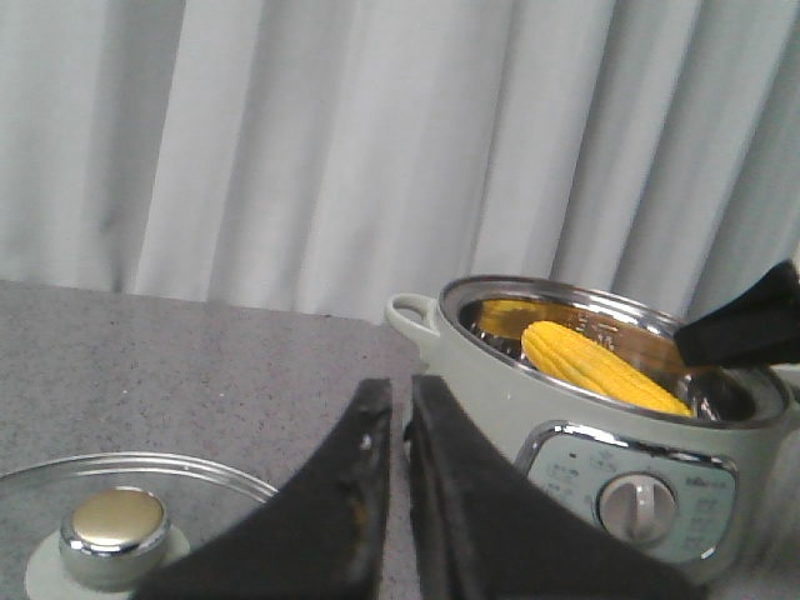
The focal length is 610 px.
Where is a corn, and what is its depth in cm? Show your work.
Position in the image: (565, 355)
Endpoints: (523, 337), (677, 399)
Apparent span = √((677 − 523)² + (399 − 337)²) = 166 px
Real span ≈ 12.7 cm
Distance = focal length × real span / apparent span = 610 × 12.7 / 166 = 46.7 cm
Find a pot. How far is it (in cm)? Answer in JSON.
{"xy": [673, 484], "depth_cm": 33.2}
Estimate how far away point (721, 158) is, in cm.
77.0
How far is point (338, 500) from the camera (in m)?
0.071
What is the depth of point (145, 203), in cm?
67.4
